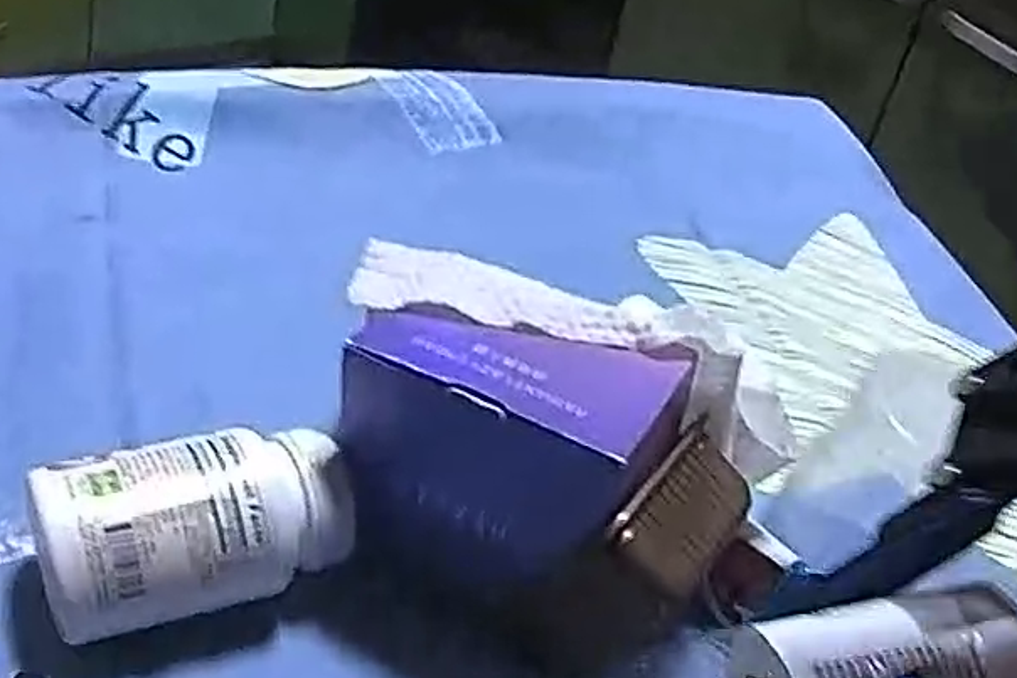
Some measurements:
### Point to the purple box, then give the depth in mm. Answer "NOT_FOUND" if you can't see it.
(x=509, y=448), 250 mm

